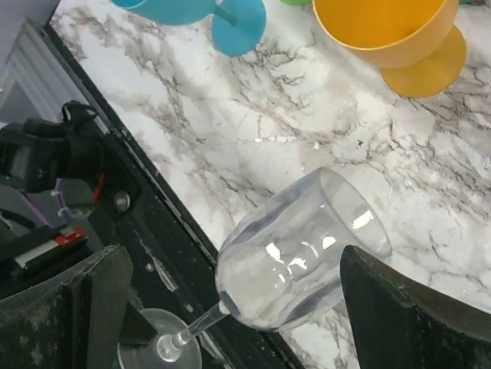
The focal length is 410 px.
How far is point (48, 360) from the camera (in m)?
0.089
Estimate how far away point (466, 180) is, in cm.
36.4
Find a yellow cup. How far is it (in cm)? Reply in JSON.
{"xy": [385, 3], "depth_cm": 31.2}
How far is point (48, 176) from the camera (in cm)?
50.4
